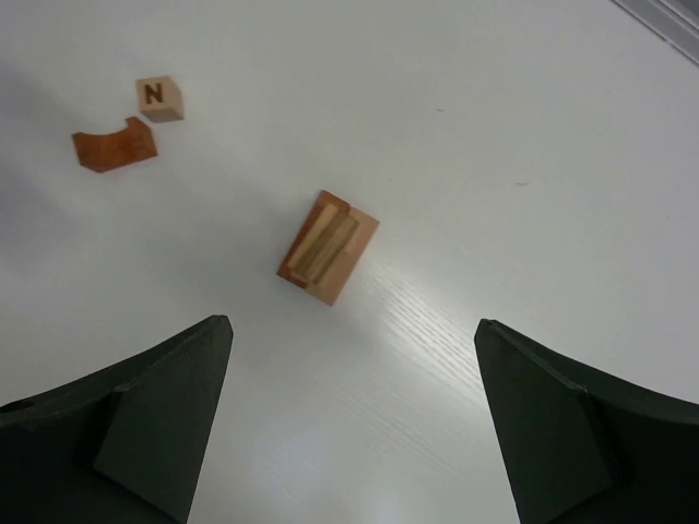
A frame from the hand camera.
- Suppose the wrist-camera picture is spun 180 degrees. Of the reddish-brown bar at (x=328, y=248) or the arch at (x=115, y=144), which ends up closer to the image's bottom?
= the arch
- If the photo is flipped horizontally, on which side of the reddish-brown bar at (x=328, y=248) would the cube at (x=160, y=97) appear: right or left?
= right
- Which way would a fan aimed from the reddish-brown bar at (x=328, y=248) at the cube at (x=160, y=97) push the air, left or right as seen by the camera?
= left
